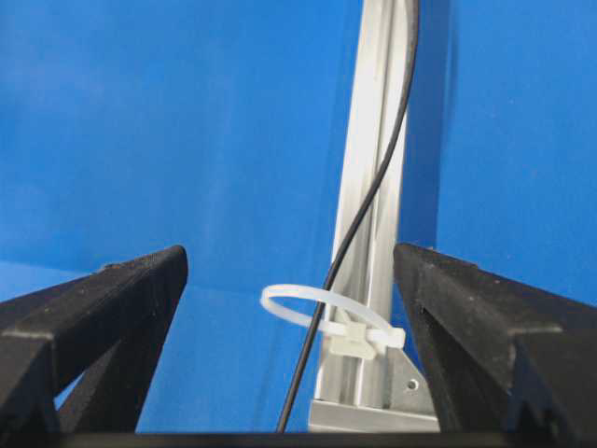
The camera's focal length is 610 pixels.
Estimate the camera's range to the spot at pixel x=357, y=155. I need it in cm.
About 30.2 cm.

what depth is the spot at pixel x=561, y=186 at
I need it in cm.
About 31.9 cm.

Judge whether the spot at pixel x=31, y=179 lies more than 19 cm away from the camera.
Yes.

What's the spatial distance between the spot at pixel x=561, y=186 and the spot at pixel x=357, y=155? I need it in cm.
About 11.1 cm.

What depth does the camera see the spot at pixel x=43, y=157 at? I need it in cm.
About 33.9 cm.

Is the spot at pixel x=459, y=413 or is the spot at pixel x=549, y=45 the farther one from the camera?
The spot at pixel x=549, y=45.

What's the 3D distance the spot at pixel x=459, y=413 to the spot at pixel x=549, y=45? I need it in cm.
About 29.9 cm.

